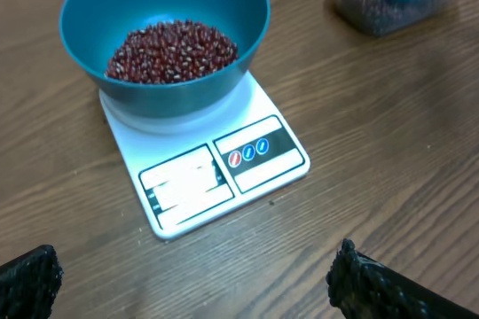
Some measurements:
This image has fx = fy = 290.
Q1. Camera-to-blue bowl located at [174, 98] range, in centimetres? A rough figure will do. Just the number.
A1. 21

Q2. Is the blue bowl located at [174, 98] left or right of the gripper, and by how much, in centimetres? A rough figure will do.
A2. left 2

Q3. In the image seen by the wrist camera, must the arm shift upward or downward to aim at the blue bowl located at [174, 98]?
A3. up

